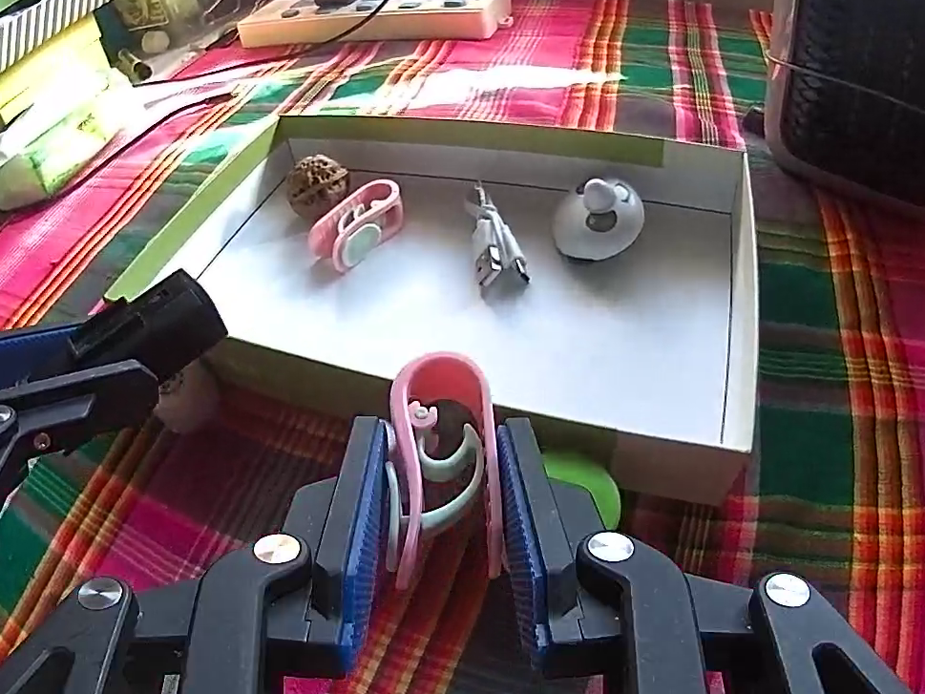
direct distance the small white round toy at [600, 219]–the pink clip at [367, 219] (cm) = 10.0
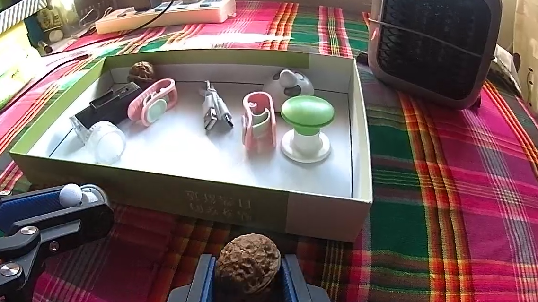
direct distance the walnut at [248, 262]–the green-capped mushroom toy at [308, 113] (cm) = 10.0
